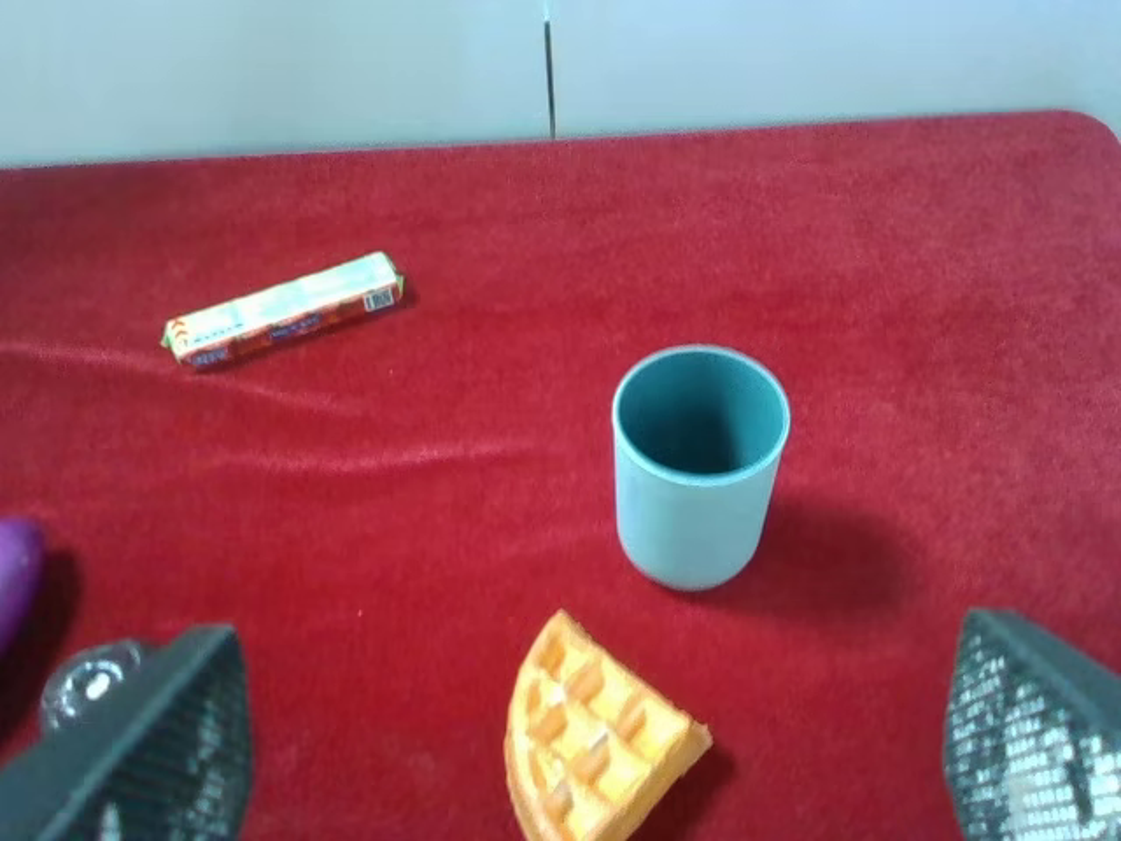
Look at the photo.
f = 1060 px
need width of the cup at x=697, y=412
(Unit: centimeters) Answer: 7 cm
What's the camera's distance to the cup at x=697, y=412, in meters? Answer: 0.48 m
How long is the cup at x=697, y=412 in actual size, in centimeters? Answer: 11 cm
